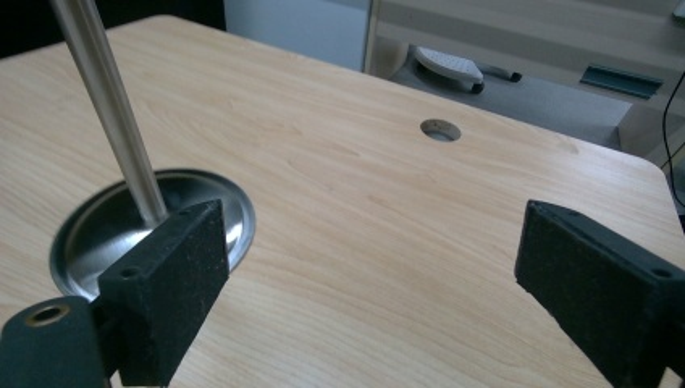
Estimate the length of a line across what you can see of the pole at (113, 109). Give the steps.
Actual size: about 1.8 cm
Opposite edges: (100, 115), (129, 103)
Size in the image = sqrt((129 - 100)^2 + (115 - 103)^2) = 31 px
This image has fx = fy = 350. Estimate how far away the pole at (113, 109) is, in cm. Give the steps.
Depth = focal length * actual size / size in the image = 350 * 1.8 / 31 = 20.3 cm
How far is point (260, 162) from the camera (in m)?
0.355
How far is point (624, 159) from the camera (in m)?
0.423
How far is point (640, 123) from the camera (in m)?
1.495
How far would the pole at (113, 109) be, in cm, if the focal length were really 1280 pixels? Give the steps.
Depth = focal length * actual size / size in the image = 1280 * 1.8 / 31 = 74.3 cm
